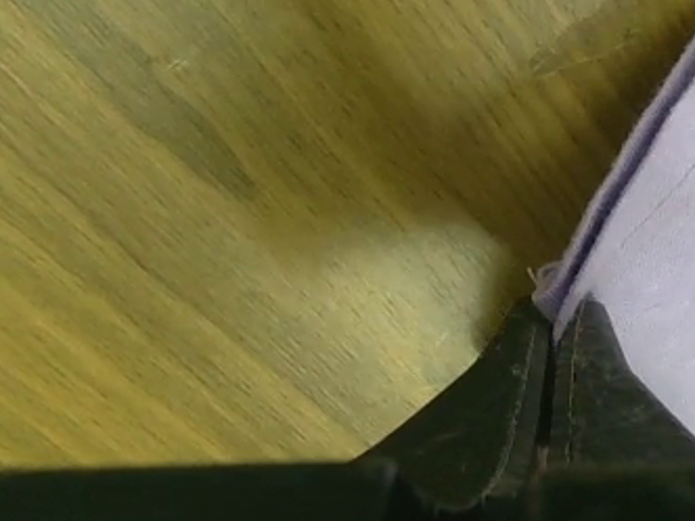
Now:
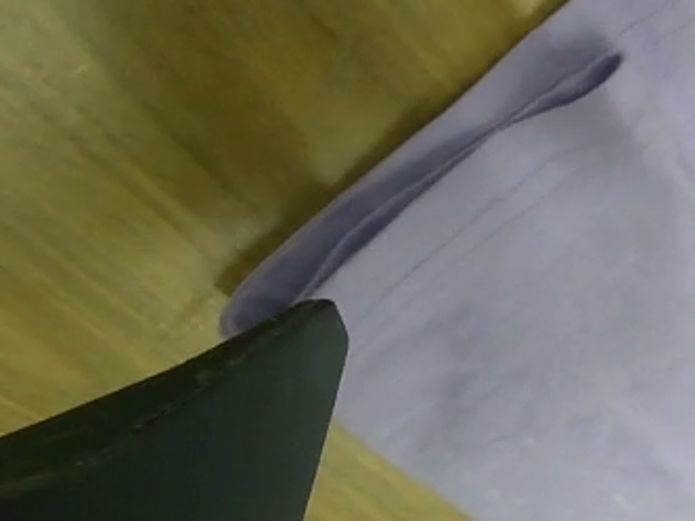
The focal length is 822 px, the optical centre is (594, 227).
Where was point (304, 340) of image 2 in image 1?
on the gripper
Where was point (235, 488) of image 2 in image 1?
on the gripper
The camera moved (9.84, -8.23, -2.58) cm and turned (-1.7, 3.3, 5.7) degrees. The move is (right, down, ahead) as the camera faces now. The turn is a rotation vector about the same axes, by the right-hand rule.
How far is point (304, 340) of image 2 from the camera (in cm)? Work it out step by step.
Same point in image 1: it moves with the camera, so can't triangulate
Depth by eye ≈ 13.2 cm
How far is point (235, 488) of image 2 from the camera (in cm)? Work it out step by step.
Same point in image 1: it moves with the camera, so can't triangulate
Depth by eye ≈ 10.7 cm
